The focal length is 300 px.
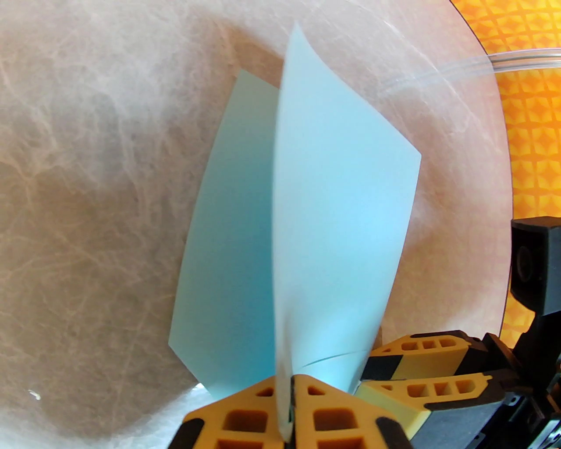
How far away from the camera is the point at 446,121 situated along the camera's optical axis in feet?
0.689

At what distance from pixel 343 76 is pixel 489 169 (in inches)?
11.54

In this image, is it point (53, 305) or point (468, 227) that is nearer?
point (53, 305)

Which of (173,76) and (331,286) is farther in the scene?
(331,286)

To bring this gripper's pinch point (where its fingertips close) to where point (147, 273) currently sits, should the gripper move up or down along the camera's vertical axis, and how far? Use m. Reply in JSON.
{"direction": "up", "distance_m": 0.034}

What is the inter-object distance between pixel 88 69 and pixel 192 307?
0.088 meters

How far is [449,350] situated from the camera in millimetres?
130

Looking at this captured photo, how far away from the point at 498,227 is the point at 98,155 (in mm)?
458

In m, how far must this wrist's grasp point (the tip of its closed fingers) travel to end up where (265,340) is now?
0.015

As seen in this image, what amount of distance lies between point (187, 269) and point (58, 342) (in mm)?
52

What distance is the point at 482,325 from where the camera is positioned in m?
0.325

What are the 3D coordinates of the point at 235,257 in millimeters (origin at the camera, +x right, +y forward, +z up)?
(-15, 100, -8)

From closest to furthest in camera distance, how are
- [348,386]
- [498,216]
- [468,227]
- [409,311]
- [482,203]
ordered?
1. [348,386]
2. [409,311]
3. [468,227]
4. [482,203]
5. [498,216]

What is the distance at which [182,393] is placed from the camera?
9.1 centimetres

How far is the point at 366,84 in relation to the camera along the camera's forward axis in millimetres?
142

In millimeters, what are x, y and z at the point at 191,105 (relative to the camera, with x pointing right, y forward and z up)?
(-30, 89, 44)

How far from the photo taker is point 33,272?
6.2 centimetres

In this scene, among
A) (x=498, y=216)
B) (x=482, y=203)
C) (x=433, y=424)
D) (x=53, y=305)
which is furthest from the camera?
(x=498, y=216)

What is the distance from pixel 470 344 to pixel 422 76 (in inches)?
7.69

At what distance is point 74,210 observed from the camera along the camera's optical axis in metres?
0.070

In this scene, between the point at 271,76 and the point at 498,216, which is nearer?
the point at 271,76

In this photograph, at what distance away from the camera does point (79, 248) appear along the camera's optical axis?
71mm

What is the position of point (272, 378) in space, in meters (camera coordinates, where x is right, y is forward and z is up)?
(-0.002, 0.083, -0.044)

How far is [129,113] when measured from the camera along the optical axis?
0.254ft

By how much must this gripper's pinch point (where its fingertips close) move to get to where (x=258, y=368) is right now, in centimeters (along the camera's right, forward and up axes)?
(-0.3, 1.3, -0.5)

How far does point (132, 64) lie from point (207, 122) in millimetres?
35

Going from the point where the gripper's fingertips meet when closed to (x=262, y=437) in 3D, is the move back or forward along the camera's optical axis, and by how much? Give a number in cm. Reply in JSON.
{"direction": "back", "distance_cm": 3.6}
